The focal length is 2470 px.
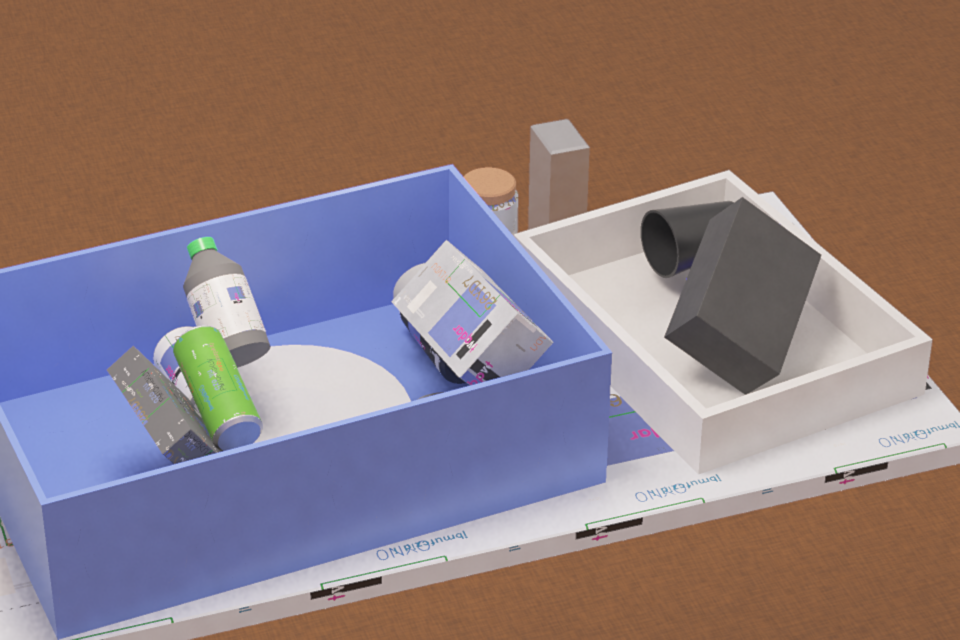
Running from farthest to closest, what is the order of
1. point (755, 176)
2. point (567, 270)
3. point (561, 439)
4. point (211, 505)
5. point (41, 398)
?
point (755, 176) > point (567, 270) > point (41, 398) > point (561, 439) > point (211, 505)

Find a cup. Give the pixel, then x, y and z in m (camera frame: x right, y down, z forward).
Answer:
(676,235), at (0.226, -0.097, 2.833)

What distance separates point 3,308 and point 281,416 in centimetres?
32.1

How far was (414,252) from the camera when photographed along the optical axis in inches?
112.14

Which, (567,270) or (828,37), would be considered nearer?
(567,270)

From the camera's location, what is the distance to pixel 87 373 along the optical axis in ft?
9.001

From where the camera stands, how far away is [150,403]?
246.6cm

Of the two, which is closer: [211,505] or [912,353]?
[211,505]

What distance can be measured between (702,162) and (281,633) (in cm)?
158.4

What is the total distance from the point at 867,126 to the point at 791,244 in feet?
7.712

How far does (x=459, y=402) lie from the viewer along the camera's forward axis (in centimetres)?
246.3

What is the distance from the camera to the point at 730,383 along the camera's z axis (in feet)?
8.955

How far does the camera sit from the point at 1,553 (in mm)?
2512

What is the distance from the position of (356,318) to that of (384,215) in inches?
5.20

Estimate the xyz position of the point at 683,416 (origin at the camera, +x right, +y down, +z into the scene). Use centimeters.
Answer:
(21.6, 10.2, 261.9)

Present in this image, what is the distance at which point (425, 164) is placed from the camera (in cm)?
492.2

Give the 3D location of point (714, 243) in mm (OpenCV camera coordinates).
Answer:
(261, -85, 2748)

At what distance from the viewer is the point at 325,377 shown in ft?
8.996

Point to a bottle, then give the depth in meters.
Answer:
(224, 301), 2.585 meters
